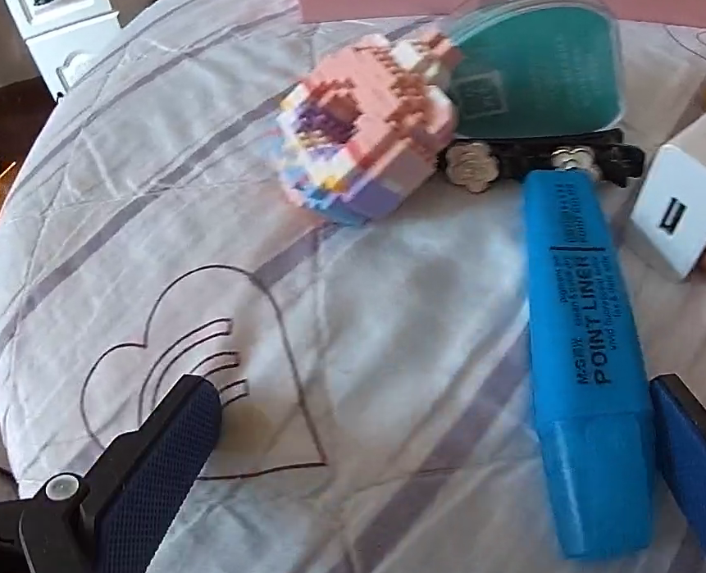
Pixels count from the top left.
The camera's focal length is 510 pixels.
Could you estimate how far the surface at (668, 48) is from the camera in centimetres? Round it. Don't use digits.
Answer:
eighteen centimetres
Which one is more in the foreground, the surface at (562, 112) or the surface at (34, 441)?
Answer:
the surface at (34, 441)
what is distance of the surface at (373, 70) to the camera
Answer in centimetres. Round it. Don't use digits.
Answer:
thirteen centimetres
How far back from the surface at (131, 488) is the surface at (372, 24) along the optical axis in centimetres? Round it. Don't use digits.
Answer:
fourteen centimetres
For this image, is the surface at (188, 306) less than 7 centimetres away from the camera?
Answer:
no
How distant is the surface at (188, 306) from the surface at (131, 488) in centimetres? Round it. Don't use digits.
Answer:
seven centimetres
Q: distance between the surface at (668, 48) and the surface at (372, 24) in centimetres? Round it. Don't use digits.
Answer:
fourteen centimetres
